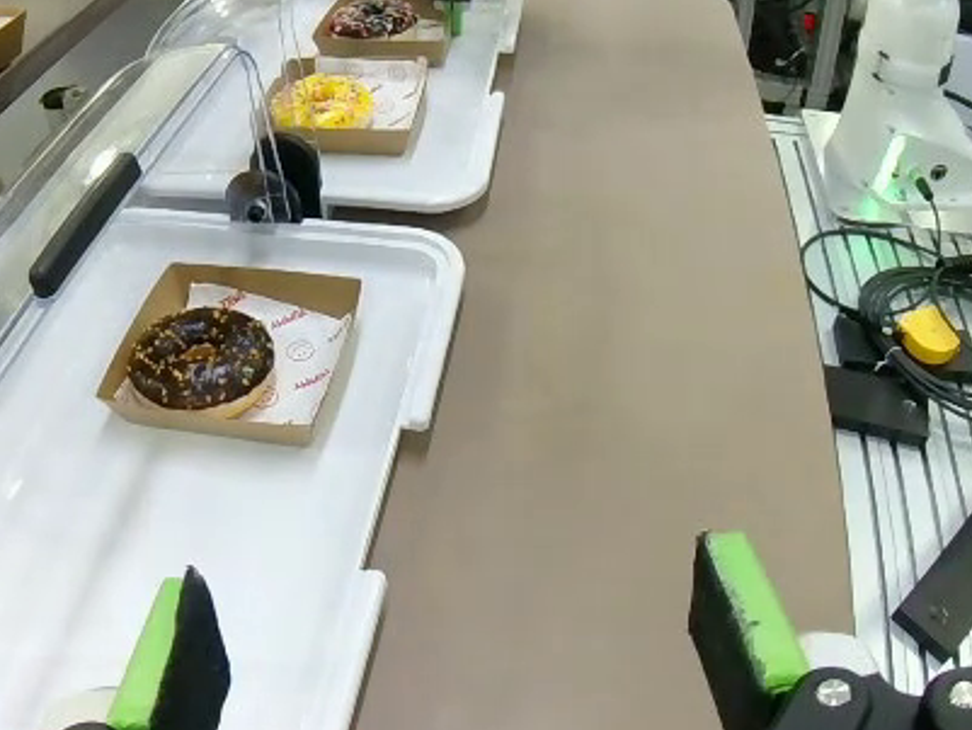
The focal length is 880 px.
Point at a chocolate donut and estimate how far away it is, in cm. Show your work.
Position in the image: (202, 360)
Edges: (133, 350), (272, 369)
Size in pixels = √((272 − 133)² + (369 − 350)²) = 140 px
True size ≈ 8.9 cm
Distance = focal length × true size / size in pixels = 880 × 8.9 / 140 = 55.9 cm
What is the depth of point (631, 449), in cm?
50.8
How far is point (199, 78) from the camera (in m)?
0.476
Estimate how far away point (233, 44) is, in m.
0.510
